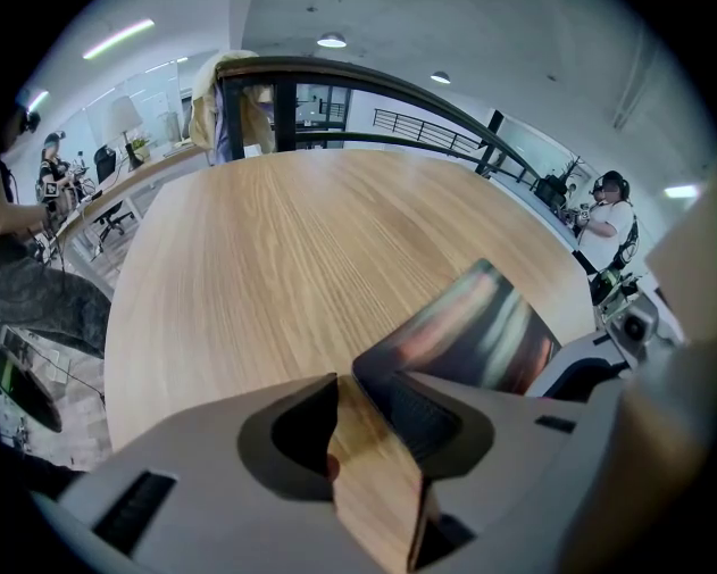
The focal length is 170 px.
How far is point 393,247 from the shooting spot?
188 millimetres

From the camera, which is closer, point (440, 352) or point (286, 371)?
point (286, 371)

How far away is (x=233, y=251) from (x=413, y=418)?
200mm

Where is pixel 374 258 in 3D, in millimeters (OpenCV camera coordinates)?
(16, -29, 173)

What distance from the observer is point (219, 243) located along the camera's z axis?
153mm

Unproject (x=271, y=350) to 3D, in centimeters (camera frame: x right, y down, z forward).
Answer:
(-6.0, 4.4, 10.6)

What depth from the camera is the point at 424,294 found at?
15.6 cm

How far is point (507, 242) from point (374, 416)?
370 millimetres

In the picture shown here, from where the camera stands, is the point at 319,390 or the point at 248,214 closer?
the point at 319,390

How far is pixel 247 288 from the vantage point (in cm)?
13.0

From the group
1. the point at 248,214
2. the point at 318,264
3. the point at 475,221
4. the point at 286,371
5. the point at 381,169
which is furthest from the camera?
the point at 381,169

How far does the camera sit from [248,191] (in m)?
0.220

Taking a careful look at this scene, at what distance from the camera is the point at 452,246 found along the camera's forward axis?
0.700 ft

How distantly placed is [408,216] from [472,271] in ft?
0.387

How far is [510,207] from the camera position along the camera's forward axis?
0.445 meters

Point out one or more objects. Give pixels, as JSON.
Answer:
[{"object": "person", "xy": [610, 223]}]

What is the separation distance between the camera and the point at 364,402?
0.318ft

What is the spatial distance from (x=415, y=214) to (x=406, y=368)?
22.2cm
